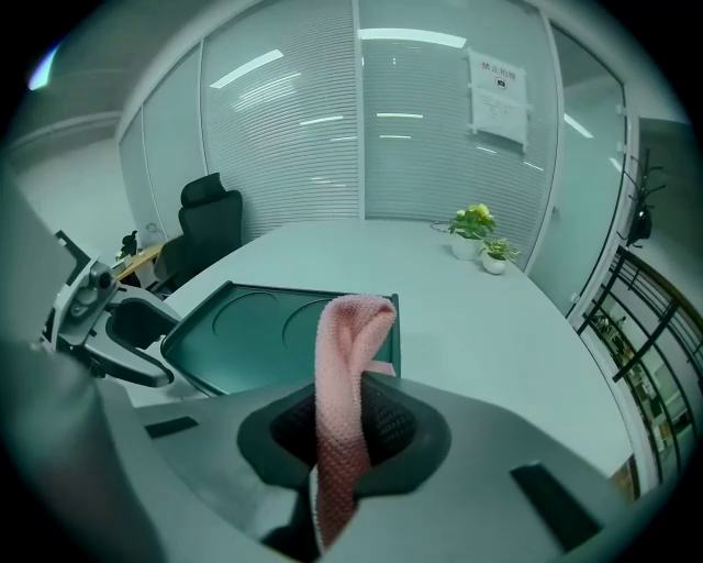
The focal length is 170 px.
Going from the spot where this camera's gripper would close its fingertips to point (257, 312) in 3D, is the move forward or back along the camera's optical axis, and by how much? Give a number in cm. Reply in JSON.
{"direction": "forward", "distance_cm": 6.5}

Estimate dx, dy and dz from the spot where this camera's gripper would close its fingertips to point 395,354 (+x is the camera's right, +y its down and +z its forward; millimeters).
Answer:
(39, -5, 4)

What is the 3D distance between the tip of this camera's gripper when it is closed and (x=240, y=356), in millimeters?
95

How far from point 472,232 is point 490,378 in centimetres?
34.9

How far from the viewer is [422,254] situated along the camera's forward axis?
1.451 ft

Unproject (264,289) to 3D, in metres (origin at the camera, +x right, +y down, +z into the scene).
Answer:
(-0.116, 0.004, 0.204)

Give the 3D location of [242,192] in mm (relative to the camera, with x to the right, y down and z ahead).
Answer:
(-690, -593, 851)

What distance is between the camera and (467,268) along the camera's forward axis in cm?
37.2

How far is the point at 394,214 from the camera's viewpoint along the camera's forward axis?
80.2cm

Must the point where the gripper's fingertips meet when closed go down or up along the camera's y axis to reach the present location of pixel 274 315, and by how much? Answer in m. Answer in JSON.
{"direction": "up", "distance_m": 0.022}

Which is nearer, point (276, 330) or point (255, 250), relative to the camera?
point (276, 330)

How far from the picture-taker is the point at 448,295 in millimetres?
290

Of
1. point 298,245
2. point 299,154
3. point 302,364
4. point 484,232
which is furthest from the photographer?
point 299,154

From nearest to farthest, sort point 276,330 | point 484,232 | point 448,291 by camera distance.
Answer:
point 276,330 → point 448,291 → point 484,232

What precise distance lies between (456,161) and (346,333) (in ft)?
3.056

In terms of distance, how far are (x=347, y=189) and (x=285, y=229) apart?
374 millimetres

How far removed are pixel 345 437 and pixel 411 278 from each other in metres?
0.318

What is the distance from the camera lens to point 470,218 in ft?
1.157

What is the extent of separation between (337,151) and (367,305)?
0.883 meters

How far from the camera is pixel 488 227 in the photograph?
33.6 cm

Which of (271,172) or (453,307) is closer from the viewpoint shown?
(453,307)

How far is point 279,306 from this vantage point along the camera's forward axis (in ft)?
0.590

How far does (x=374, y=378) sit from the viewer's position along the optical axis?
84 millimetres

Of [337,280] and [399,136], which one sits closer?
[337,280]

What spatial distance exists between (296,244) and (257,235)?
652 millimetres

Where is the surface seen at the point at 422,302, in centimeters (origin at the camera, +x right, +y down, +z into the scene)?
(12.4, 2.8, 27.7)

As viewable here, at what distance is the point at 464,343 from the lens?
201mm
